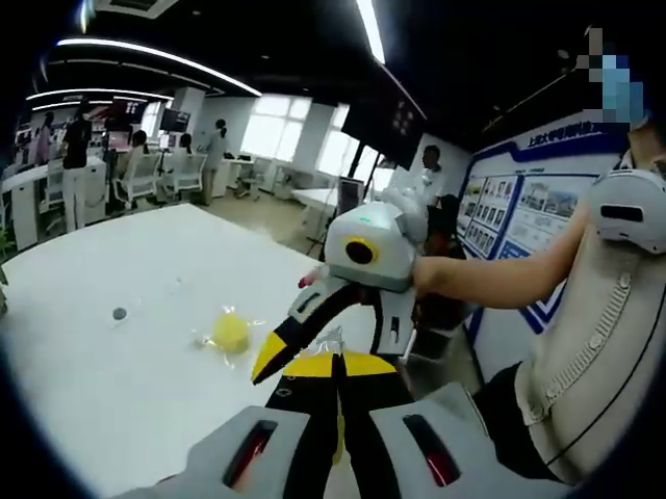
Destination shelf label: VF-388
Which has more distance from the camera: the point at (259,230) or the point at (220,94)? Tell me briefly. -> It's the point at (220,94).
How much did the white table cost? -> I can't tell what the table cost from the photo.
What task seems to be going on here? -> Handling small items with hand-held grippers
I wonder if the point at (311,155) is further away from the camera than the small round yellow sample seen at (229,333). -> Yep
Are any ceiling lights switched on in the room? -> Yes, some long ceiling lights are on.
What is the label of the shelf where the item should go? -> The destination shelf label is VF-388.
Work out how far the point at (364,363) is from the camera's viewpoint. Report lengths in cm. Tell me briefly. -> Approximately 8.8 centimetres.
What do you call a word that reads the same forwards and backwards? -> It is called a palindrome.
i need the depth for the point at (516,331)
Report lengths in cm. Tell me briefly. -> About 124.4 centimetres from the camera.
